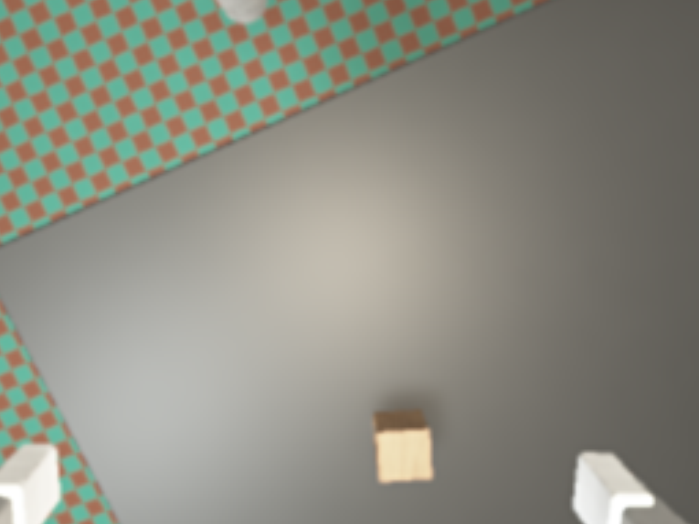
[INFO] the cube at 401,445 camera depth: 44.7 cm
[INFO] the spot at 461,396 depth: 48.1 cm
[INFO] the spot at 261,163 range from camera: 44.5 cm
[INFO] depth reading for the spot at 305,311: 46.5 cm
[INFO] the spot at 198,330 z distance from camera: 46.3 cm
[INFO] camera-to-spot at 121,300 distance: 45.7 cm
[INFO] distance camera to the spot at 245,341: 46.6 cm
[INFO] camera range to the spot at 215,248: 45.4 cm
